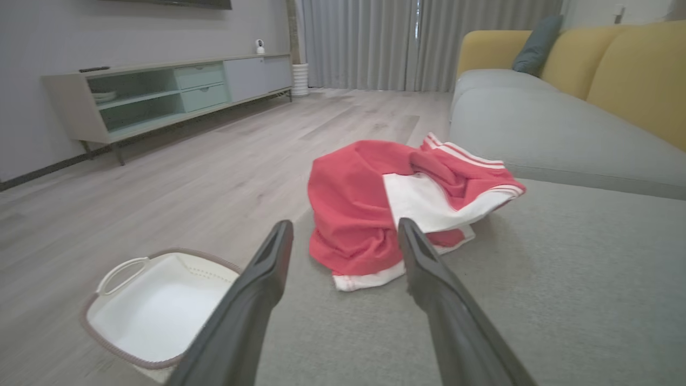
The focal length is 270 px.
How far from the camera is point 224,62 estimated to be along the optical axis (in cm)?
205.9

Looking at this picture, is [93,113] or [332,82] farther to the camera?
[332,82]

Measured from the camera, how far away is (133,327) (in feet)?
1.710

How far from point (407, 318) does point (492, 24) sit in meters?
3.795

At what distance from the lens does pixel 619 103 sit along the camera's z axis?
3.293 feet

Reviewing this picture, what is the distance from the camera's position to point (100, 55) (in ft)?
5.248

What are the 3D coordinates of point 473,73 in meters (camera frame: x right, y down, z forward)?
(1.041, -0.950, 2.117)

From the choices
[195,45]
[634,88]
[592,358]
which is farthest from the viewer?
[195,45]

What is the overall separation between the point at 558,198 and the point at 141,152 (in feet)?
6.989

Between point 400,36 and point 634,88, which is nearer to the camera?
point 634,88

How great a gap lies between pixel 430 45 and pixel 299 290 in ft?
12.338

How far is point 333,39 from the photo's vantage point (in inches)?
143.53

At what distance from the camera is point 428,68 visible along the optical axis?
3416mm

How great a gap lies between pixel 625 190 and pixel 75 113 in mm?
2257

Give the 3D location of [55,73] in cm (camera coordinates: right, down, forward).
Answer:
(-160.6, -67.5, 141.1)

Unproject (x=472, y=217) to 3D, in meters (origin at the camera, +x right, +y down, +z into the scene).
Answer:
(0.113, 0.021, 0.229)

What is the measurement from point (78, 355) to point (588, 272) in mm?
958

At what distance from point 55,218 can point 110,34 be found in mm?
1275

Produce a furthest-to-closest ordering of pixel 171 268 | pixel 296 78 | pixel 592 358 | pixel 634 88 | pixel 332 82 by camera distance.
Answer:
pixel 332 82 → pixel 296 78 → pixel 634 88 → pixel 171 268 → pixel 592 358

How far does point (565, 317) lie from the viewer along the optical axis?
0.203 meters

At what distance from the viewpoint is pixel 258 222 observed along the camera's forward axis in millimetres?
1012

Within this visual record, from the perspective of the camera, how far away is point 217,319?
0.205 feet

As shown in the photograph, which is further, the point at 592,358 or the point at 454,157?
the point at 454,157
